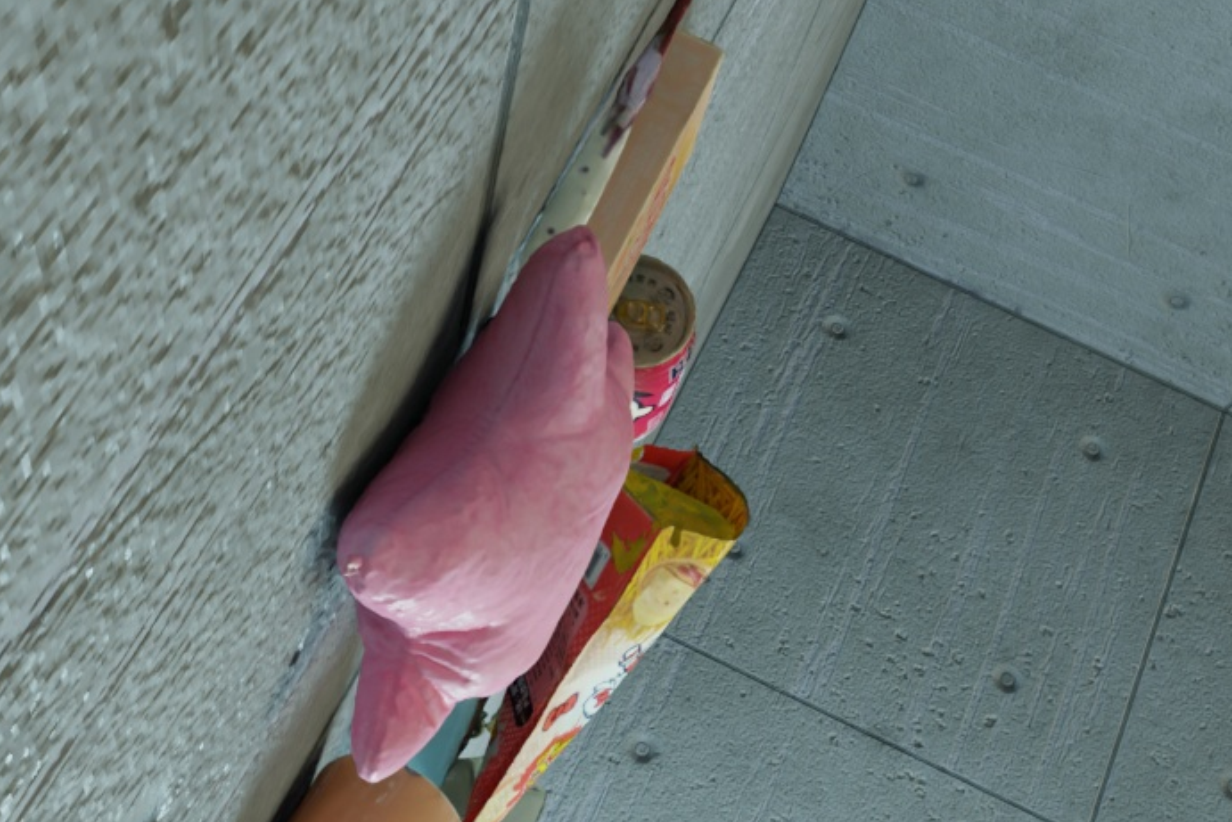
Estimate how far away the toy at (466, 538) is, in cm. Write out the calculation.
Opposite edges: (588, 229), (369, 782)
Actual size: about 20.1 cm
Apparent size = sqrt((588 - 369)^2 + (782 - 229)^2) = 595 px
Focal length: about 1640 px
Depth = focal length * actual size / apparent size = 1640 * 20.1 / 595 = 55.4 cm
